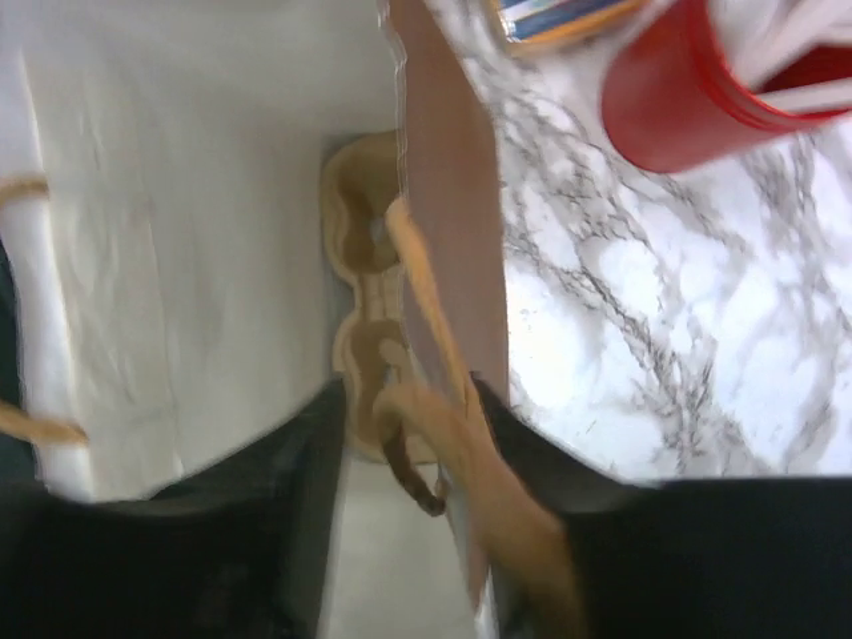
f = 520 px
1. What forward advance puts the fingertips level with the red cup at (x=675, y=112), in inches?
Approx. 8.0 inches.
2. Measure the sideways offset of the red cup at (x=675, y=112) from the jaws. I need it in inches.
Right 5.9 inches.
